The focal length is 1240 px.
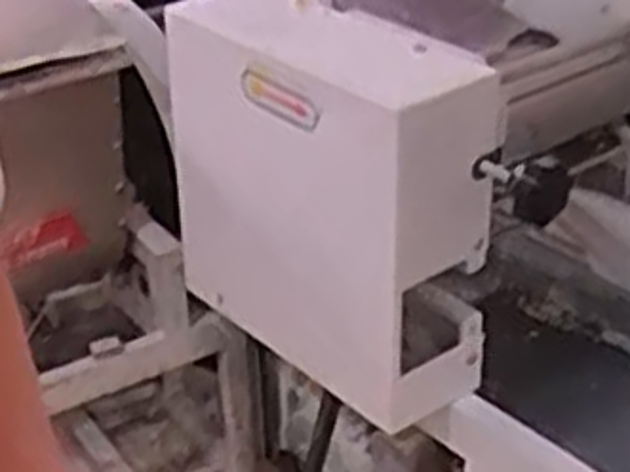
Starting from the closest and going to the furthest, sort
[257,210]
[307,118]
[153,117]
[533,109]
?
[307,118]
[257,210]
[533,109]
[153,117]

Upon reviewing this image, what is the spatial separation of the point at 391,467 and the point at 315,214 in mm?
404

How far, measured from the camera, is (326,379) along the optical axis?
128.9 centimetres

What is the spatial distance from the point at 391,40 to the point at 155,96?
534 millimetres

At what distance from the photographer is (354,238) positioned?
1.164 m

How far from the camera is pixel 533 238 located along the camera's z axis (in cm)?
160.6

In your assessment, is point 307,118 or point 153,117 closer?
point 307,118

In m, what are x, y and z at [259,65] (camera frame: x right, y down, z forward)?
(-0.053, -0.164, 1.191)

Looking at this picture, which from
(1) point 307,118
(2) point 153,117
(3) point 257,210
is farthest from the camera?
(2) point 153,117

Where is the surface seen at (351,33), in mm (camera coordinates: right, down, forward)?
(35, -201, 1234)

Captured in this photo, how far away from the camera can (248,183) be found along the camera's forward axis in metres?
1.275

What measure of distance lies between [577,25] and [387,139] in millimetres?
349

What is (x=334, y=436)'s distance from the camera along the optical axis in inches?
58.42

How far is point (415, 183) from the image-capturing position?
3.975ft

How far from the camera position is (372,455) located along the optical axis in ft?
4.814

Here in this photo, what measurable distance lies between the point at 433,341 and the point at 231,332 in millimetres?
523

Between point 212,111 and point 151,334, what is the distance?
1.782 ft

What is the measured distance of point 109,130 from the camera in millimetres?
1618

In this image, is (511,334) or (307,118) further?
(511,334)

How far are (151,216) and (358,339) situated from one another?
593mm

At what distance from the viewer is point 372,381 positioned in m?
1.214

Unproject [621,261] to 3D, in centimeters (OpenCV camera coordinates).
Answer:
(35.1, 2.9, 145.5)

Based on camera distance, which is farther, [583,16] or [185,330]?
[185,330]
